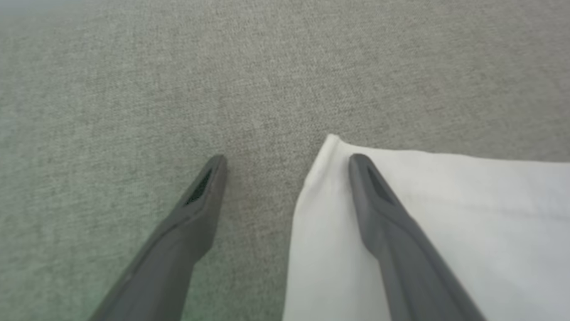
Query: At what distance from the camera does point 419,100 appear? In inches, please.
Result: around 5.0 inches
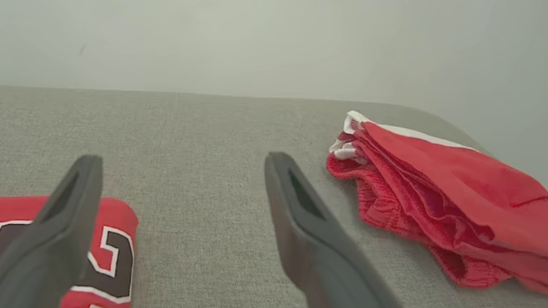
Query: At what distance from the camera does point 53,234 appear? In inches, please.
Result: around 3.0 inches
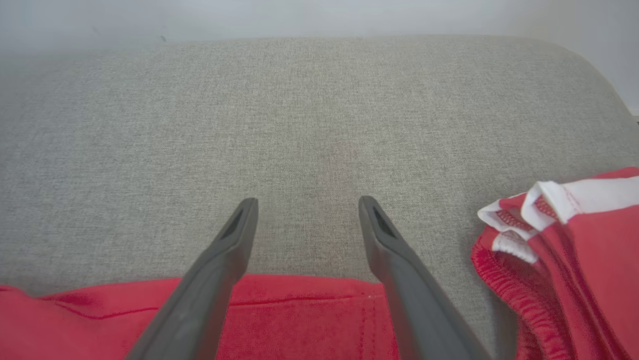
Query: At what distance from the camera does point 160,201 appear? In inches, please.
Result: around 5.8 inches
